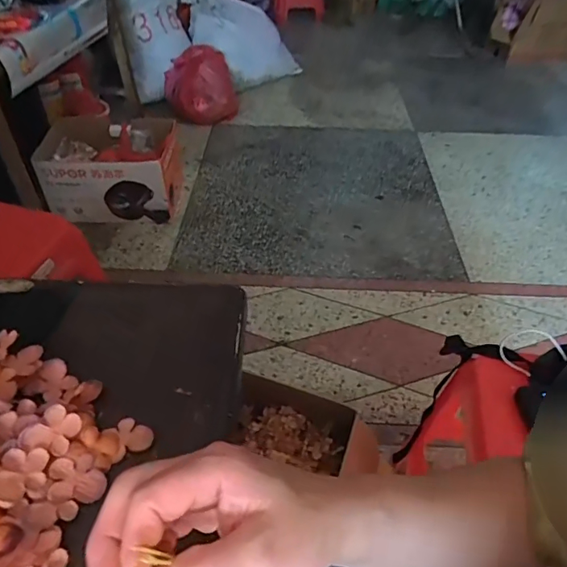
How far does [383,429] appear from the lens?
1.229 metres

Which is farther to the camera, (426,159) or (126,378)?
(426,159)

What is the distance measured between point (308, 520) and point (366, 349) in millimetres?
1191

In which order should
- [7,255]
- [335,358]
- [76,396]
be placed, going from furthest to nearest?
1. [335,358]
2. [7,255]
3. [76,396]

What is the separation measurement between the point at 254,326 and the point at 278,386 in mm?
459

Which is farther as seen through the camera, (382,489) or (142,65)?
(142,65)

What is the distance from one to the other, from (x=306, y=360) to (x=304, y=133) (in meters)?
1.372

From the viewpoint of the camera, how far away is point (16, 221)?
1001 millimetres

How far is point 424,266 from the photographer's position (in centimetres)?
170.5

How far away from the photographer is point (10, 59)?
55.98 inches

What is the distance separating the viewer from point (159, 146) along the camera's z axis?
1849 millimetres

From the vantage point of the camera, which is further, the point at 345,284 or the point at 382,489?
the point at 345,284

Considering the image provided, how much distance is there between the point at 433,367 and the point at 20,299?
1.166 m

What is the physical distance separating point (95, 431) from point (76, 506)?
0.051 meters

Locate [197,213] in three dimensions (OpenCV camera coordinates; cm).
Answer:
(-33.9, -27.5, 190.7)

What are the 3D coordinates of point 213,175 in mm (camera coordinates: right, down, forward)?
(-308, -469, 2107)

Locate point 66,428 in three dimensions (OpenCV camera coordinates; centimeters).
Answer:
(-15.2, 10.1, 33.7)

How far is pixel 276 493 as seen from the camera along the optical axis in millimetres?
235

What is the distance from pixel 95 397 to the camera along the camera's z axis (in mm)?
379

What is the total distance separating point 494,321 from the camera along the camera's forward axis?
1.510 meters

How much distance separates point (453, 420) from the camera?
979 mm

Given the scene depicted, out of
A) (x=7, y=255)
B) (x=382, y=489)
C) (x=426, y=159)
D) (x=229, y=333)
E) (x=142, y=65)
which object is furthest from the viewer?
(x=142, y=65)

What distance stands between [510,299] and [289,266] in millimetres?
740
